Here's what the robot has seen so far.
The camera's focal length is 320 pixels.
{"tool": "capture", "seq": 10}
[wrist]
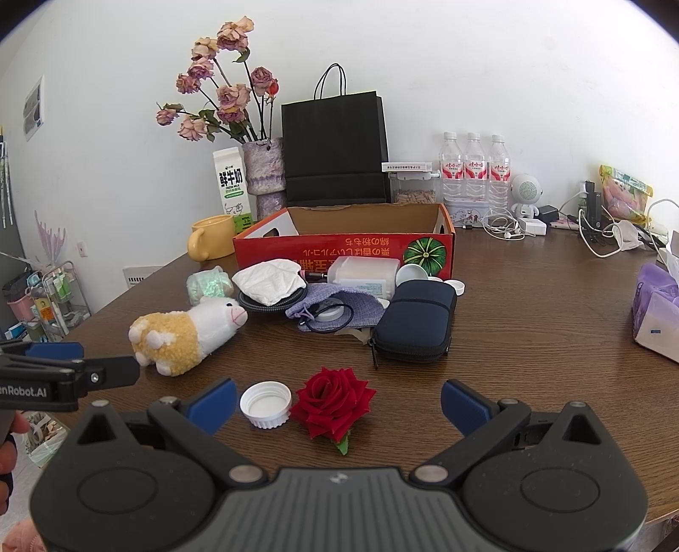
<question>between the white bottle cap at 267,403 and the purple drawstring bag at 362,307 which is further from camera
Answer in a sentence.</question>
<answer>Seen from the camera, of the white bottle cap at 267,403 and the purple drawstring bag at 362,307 the further one is the purple drawstring bag.</answer>
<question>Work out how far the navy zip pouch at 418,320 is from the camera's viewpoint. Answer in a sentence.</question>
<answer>The scene depth at the navy zip pouch at 418,320 is 12 inches.</answer>
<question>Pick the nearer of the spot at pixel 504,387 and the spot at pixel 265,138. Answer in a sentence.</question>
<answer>Between the spot at pixel 265,138 and the spot at pixel 504,387, the nearer to the camera turns out to be the spot at pixel 504,387.</answer>
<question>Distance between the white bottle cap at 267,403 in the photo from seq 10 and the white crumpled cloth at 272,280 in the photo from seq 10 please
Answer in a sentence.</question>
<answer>The white bottle cap at 267,403 in the photo from seq 10 and the white crumpled cloth at 272,280 in the photo from seq 10 sit about 7 inches from each other.</answer>
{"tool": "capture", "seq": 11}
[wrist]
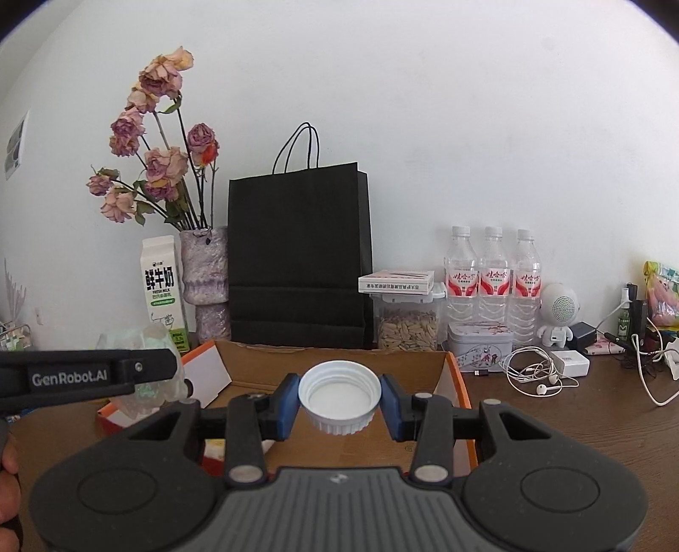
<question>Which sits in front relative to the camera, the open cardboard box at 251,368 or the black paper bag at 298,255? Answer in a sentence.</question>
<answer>Between the black paper bag at 298,255 and the open cardboard box at 251,368, the nearer to the camera turns out to be the open cardboard box.</answer>
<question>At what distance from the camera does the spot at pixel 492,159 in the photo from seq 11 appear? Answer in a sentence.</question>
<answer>From where the picture was taken, the spot at pixel 492,159 in the photo from seq 11 is about 20 inches away.</answer>
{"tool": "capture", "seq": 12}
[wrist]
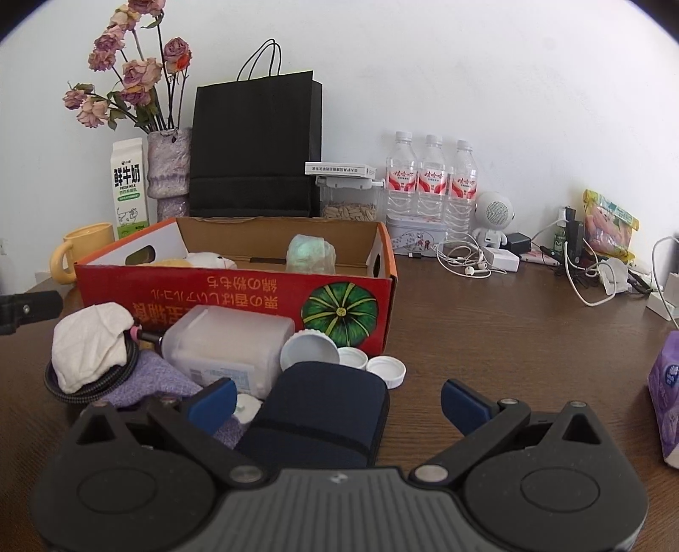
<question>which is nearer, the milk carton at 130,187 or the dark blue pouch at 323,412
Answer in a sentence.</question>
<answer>Of the milk carton at 130,187 and the dark blue pouch at 323,412, nearest the camera position is the dark blue pouch.</answer>
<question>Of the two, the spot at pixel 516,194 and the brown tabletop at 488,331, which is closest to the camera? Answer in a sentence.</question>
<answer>Of the spot at pixel 516,194 and the brown tabletop at 488,331, the lower depth value goes to the brown tabletop at 488,331.</answer>
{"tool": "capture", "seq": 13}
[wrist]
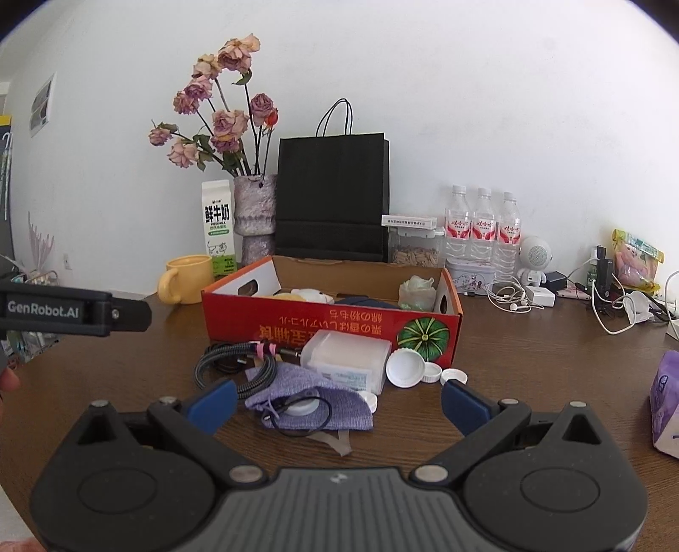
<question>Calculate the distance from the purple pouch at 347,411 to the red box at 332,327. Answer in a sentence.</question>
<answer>In the real scene, the purple pouch at 347,411 and the red box at 332,327 are separated by 5 inches, point to point.</answer>
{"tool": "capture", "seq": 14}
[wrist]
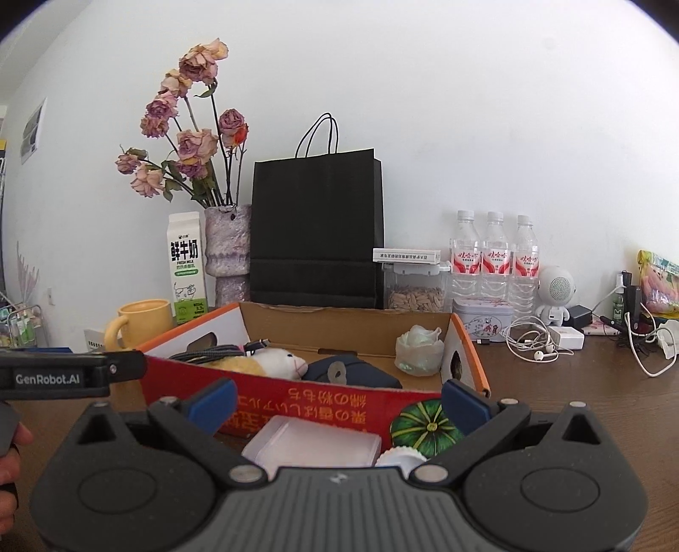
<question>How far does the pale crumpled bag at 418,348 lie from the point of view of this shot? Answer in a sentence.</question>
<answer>Along the camera's viewing axis, the pale crumpled bag at 418,348 is 15 inches out.</answer>
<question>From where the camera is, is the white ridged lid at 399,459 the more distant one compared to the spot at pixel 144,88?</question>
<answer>No.</answer>
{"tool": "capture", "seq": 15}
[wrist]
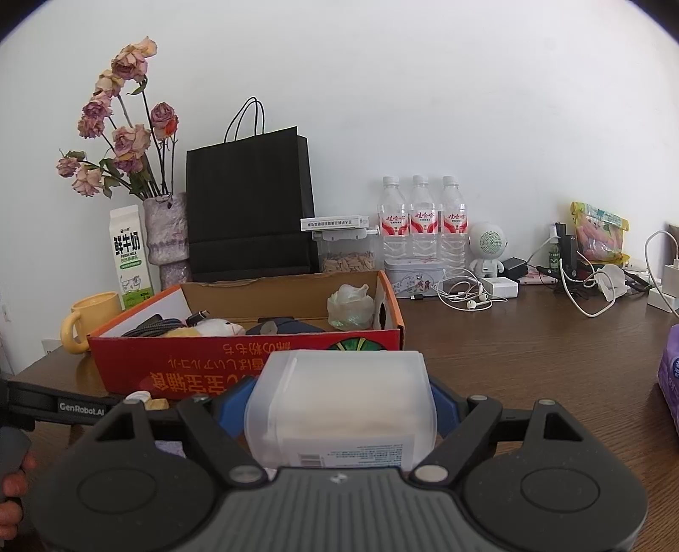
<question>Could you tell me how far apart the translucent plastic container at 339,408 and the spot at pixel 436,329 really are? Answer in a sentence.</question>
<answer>The spot at pixel 436,329 lies at a distance from the translucent plastic container at 339,408 of about 13 inches.</answer>
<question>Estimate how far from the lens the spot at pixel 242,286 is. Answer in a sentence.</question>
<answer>In this image, the depth of the spot at pixel 242,286 is roughly 18 inches.</answer>
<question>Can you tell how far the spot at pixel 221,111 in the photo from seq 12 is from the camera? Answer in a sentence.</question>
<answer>The distance between the camera and the spot at pixel 221,111 in the photo from seq 12 comes out to 19 inches.</answer>
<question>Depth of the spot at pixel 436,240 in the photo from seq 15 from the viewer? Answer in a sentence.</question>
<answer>The spot at pixel 436,240 in the photo from seq 15 appears at a camera distance of 24 inches.</answer>
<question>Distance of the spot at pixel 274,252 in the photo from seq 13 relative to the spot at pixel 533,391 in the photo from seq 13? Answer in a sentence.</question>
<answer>Measured in 3D, the distance from the spot at pixel 533,391 in the photo from seq 13 to the spot at pixel 274,252 in the photo from seq 13 is 26 inches.</answer>
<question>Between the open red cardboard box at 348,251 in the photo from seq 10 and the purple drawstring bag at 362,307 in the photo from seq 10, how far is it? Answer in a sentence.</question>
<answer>The purple drawstring bag at 362,307 in the photo from seq 10 and the open red cardboard box at 348,251 in the photo from seq 10 are 5 inches apart.</answer>
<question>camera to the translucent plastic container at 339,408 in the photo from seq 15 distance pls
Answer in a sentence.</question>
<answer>The translucent plastic container at 339,408 in the photo from seq 15 appears at a camera distance of 4 inches.</answer>
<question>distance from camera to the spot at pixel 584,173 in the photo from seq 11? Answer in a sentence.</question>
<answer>The z-distance from the camera to the spot at pixel 584,173 in the photo from seq 11 is 18 inches.</answer>
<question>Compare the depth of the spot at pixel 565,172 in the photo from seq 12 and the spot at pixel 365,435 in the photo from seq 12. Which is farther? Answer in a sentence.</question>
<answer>Seen from the camera, of the spot at pixel 565,172 in the photo from seq 12 and the spot at pixel 365,435 in the photo from seq 12 the further one is the spot at pixel 565,172 in the photo from seq 12.</answer>
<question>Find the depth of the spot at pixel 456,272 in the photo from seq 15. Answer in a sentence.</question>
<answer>The estimated depth of the spot at pixel 456,272 in the photo from seq 15 from the camera is 25 inches.</answer>
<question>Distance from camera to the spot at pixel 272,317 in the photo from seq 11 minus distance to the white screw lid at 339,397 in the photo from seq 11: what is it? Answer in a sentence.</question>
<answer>The depth of the spot at pixel 272,317 in the photo from seq 11 exceeds that of the white screw lid at 339,397 in the photo from seq 11 by 17 inches.</answer>
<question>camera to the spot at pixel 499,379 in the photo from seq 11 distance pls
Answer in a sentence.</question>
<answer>Measured from the camera, the spot at pixel 499,379 in the photo from seq 11 is 17 inches away.</answer>
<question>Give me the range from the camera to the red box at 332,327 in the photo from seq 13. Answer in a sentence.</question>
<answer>Relative to the camera, the red box at 332,327 in the photo from seq 13 sits at a depth of 14 inches.</answer>
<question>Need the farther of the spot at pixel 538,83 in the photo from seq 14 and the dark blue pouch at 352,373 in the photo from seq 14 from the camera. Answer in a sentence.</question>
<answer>Of the pair the spot at pixel 538,83 in the photo from seq 14 and the dark blue pouch at 352,373 in the photo from seq 14, the one farther out is the spot at pixel 538,83 in the photo from seq 14.</answer>
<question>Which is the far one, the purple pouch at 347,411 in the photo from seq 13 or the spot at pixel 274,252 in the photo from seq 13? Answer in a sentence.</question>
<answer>Of the pair the purple pouch at 347,411 in the photo from seq 13 and the spot at pixel 274,252 in the photo from seq 13, the one farther out is the spot at pixel 274,252 in the photo from seq 13.</answer>
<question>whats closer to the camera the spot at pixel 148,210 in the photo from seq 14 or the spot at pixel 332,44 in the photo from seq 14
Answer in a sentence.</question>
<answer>In the comparison between the spot at pixel 148,210 in the photo from seq 14 and the spot at pixel 332,44 in the photo from seq 14, the closer to the camera is the spot at pixel 332,44 in the photo from seq 14.</answer>
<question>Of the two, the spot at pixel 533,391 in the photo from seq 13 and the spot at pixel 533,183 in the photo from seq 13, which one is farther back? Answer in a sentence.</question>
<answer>When the spot at pixel 533,391 in the photo from seq 13 and the spot at pixel 533,183 in the photo from seq 13 are compared by camera distance, the farther is the spot at pixel 533,183 in the photo from seq 13.</answer>
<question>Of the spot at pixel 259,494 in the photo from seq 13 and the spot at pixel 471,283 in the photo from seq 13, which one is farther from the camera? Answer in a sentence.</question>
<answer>Comparing how far the spot at pixel 471,283 in the photo from seq 13 and the spot at pixel 259,494 in the photo from seq 13 are from the camera, the farther is the spot at pixel 471,283 in the photo from seq 13.</answer>
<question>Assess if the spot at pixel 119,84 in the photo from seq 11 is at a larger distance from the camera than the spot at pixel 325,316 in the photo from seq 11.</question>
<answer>Yes.</answer>
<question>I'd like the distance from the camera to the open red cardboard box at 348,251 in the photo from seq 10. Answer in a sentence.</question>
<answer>In camera coordinates, the open red cardboard box at 348,251 in the photo from seq 10 has a depth of 17 inches.</answer>
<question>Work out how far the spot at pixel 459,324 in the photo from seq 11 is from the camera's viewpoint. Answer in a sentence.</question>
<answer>The distance from the camera to the spot at pixel 459,324 in the photo from seq 11 is 20 inches.</answer>
